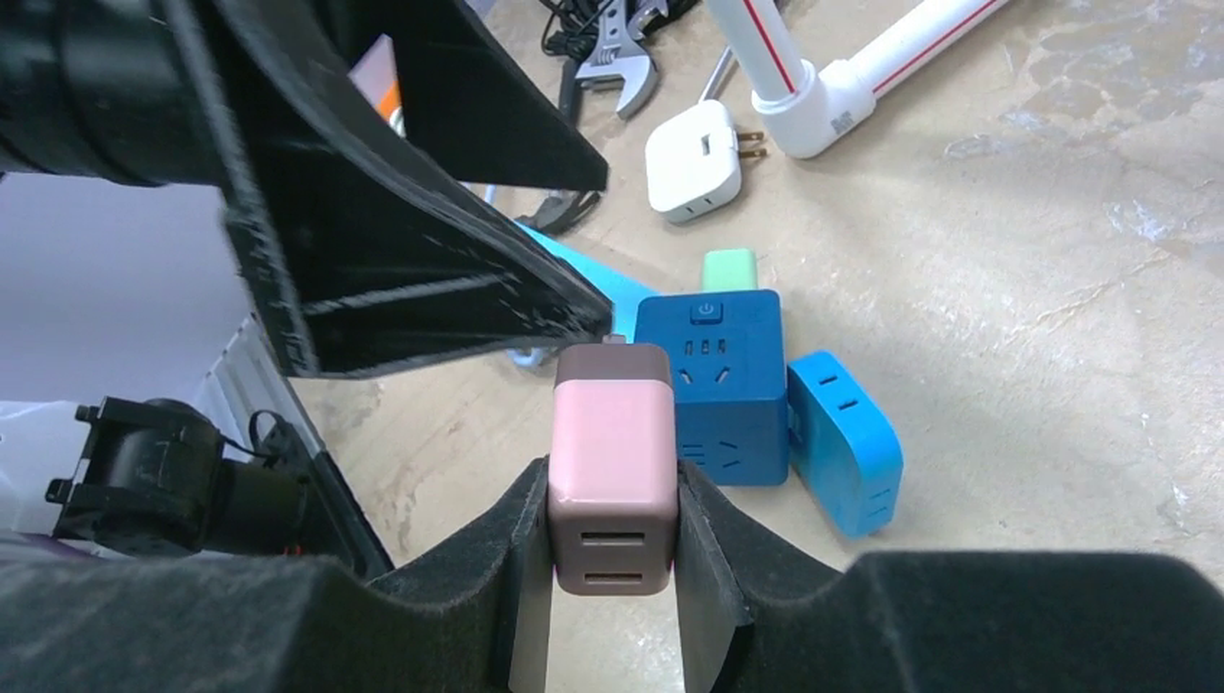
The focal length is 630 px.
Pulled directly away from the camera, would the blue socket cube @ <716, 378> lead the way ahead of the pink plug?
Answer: Yes
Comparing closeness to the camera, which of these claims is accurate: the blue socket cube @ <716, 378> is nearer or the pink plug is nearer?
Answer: The pink plug is nearer
